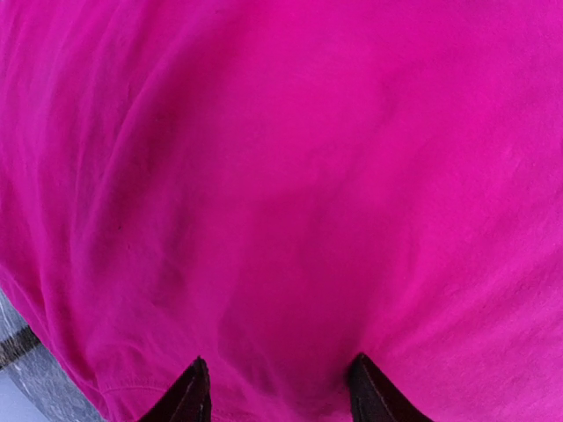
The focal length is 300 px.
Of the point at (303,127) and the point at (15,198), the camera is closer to the point at (303,127).
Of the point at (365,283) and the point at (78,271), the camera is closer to the point at (365,283).
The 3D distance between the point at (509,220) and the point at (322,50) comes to 7.2 cm.
